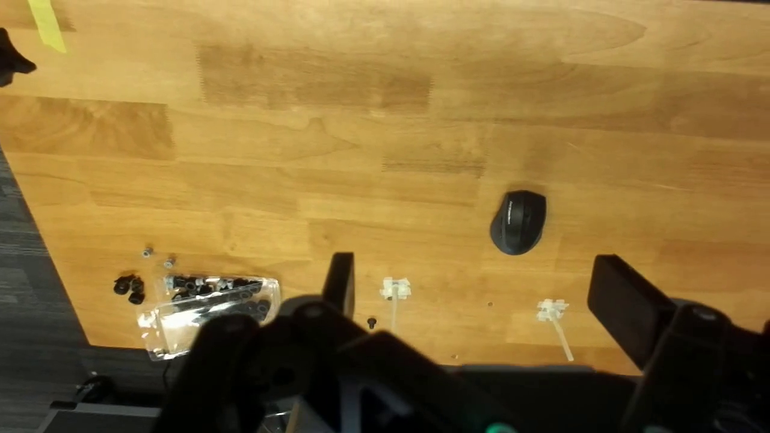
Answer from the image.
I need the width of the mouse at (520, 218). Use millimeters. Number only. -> 65
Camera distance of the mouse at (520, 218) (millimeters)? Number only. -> 589
